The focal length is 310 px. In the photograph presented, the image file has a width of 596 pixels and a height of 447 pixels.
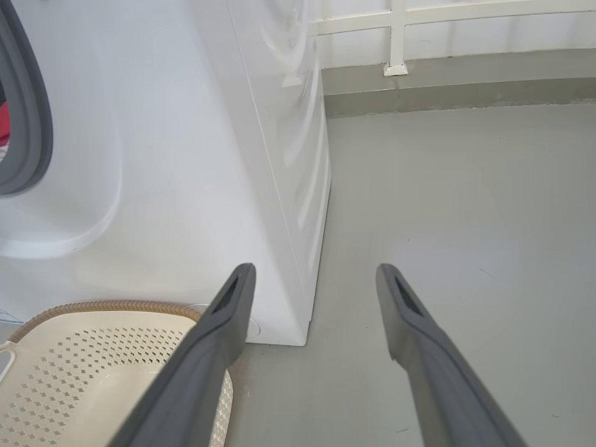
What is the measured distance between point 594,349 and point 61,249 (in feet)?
2.10

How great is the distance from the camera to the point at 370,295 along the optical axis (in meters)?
0.47

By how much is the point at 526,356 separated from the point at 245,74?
449 millimetres

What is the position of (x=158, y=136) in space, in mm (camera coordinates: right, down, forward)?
(-92, -57, 200)

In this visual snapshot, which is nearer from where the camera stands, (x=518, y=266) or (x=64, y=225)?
(x=64, y=225)

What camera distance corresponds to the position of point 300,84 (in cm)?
37.1

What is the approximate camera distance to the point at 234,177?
0.22 meters

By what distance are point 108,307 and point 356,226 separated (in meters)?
0.40

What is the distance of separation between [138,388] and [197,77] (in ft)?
1.47

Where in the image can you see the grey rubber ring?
(30, 124)

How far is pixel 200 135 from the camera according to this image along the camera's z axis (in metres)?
0.20

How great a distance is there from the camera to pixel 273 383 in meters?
0.41

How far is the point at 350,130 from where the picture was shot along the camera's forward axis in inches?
31.17

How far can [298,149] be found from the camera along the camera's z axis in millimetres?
360

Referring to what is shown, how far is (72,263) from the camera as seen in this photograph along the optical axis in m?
0.34

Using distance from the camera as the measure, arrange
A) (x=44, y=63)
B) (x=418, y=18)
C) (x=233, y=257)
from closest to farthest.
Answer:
(x=44, y=63), (x=233, y=257), (x=418, y=18)

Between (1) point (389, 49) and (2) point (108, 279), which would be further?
(1) point (389, 49)

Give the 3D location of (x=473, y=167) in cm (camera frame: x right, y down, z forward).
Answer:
(35.9, -11.4, 61.4)
